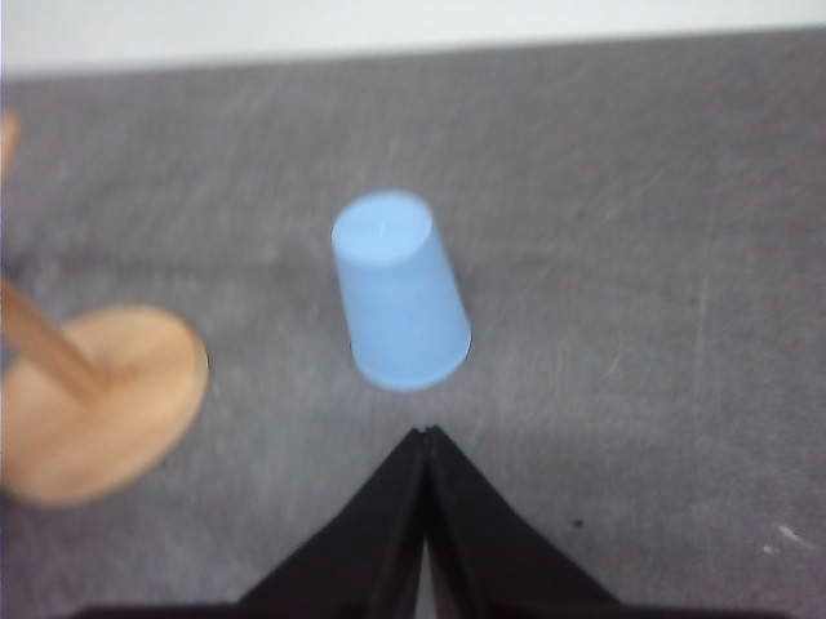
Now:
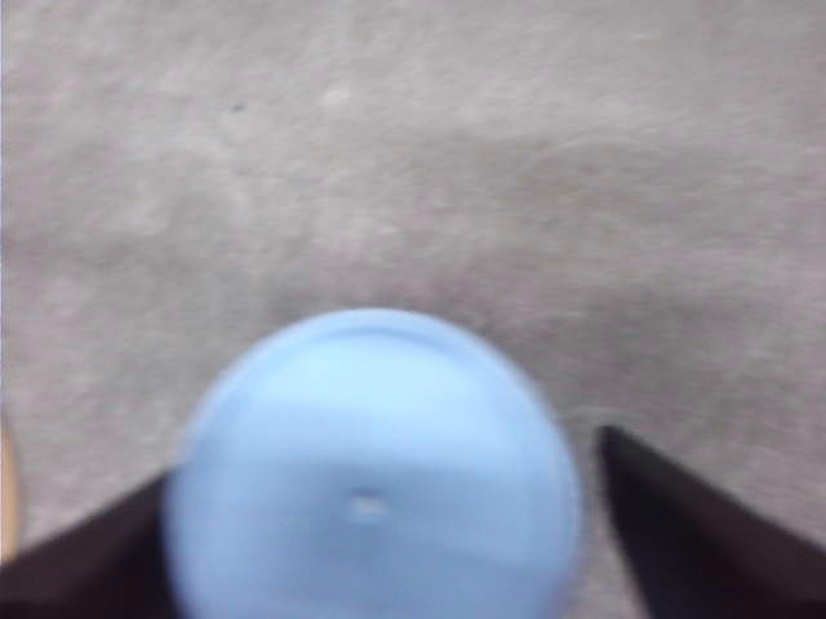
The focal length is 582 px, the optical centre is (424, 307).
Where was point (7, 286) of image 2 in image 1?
[200, 286]
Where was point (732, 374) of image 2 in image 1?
[534, 284]
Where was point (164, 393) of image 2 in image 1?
[282, 317]
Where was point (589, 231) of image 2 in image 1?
[473, 242]
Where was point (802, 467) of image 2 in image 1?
[564, 311]
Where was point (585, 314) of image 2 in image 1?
[473, 270]
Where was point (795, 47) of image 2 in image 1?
[559, 173]
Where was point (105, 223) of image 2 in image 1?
[249, 259]
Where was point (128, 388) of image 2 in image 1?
[264, 317]
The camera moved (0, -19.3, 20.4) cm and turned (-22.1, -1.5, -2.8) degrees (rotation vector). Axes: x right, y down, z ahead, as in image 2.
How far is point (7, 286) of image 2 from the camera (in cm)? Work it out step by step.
Same point in image 1: (200, 286)
Lens distortion: small
Corrected for the turn = (200, 286) rotated by (22.1, 1.5, 2.8) degrees = (204, 35)
Parallax in y = 35 - 286 = -251 px
Pixels from centre = 35 - 307 = -272 px
Depth = (focal length × move down - pixels from centre × move ahead) / parallax = (582 × (-19.3) - (-272) × 20.4) / (-251) = (-11232.6 - (-5548.8)) / (-251) = -5683.8 / (-251) = 22.6 cm
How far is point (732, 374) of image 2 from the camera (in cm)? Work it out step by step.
Same point in image 1: (534, 284)
Lens distortion: small
Corrected for the turn = (534, 284) rotated by (22.1, 1.5, 2.8) degrees = (568, 49)
Parallax in y = 49 - 374 = -325 px
Pixels from centre = 49 - 307 = -258 px
Depth = (focal length × move down - pixels from centre × move ahead) / parallax = (582 × (-19.3) - (-258) × 20.4) / (-325) = (-11232.6 - (-5263.2)) / (-325) = -5969.4 / (-325) = 18.4 cm
